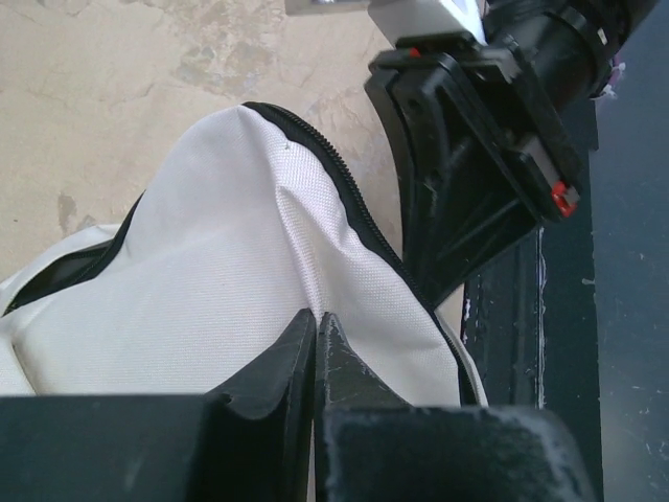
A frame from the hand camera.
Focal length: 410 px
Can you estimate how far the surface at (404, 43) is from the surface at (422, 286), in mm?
113 millimeters
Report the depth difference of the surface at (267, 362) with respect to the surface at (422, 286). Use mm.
-109 millimeters
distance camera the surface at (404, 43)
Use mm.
178 millimeters
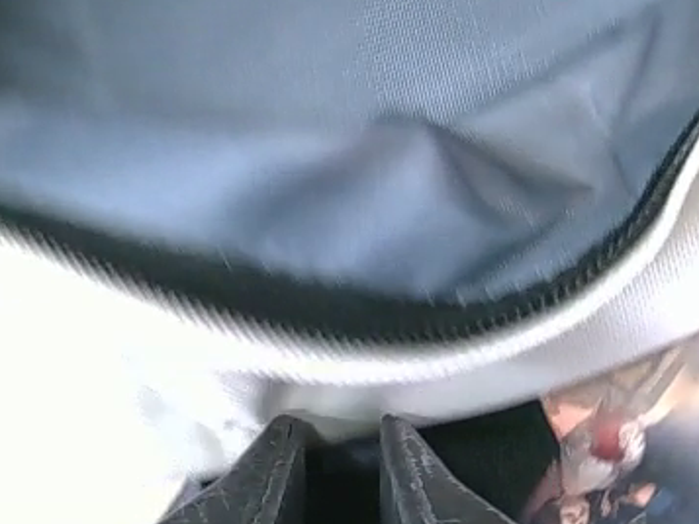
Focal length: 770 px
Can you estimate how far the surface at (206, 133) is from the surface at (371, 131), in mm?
36 millimeters
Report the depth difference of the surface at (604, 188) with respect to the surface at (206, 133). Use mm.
-22 millimeters
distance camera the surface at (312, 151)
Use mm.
160 millimeters
